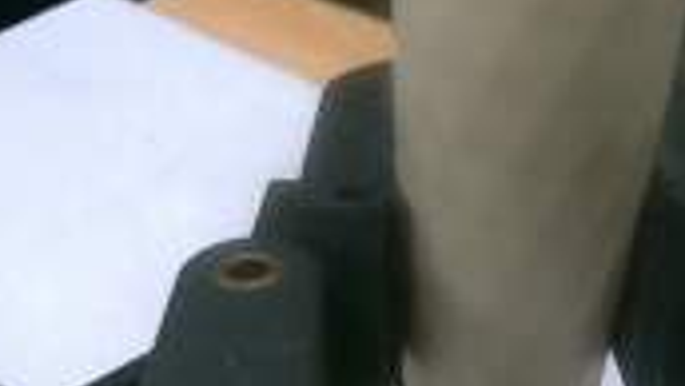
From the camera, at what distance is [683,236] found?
74 mm

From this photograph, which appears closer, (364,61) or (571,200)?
(571,200)

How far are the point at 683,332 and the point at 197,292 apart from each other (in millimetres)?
43

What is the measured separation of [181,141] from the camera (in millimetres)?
429

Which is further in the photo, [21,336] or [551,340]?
[21,336]

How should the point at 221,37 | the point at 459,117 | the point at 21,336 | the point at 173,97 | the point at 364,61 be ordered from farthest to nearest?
the point at 221,37 > the point at 364,61 > the point at 173,97 > the point at 21,336 > the point at 459,117

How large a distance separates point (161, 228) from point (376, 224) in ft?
1.027

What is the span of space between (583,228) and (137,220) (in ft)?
1.087

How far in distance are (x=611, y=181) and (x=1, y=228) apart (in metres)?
0.360

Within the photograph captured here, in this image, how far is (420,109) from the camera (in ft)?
0.237

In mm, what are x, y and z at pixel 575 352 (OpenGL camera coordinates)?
(23, -15, -84)

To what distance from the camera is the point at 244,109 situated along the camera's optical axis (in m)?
0.447

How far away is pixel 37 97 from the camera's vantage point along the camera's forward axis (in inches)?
18.60

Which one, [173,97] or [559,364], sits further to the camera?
[173,97]

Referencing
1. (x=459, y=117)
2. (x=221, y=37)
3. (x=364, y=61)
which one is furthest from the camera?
(x=221, y=37)

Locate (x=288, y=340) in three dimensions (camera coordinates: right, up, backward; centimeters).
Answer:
(-0.4, -1.1, -6.5)

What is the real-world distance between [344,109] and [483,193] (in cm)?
2.8

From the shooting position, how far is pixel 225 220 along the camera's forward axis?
381 millimetres

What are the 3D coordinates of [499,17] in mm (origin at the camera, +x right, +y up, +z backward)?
(12, 13, -62)

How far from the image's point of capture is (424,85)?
0.070 m

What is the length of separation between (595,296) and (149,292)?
0.290 meters

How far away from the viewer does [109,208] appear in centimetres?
39.5

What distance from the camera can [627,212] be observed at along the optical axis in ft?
0.247
